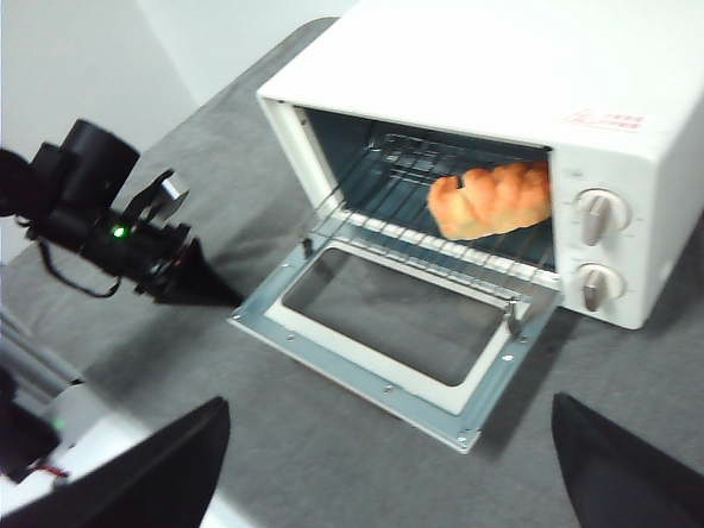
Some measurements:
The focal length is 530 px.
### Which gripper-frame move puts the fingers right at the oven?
Roughly 2.3 centimetres to the right, 6.0 centimetres up and 34.3 centimetres forward.

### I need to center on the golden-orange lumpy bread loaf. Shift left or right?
Confirmed: right.

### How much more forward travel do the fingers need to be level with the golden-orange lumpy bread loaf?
Estimated 33.9 centimetres.

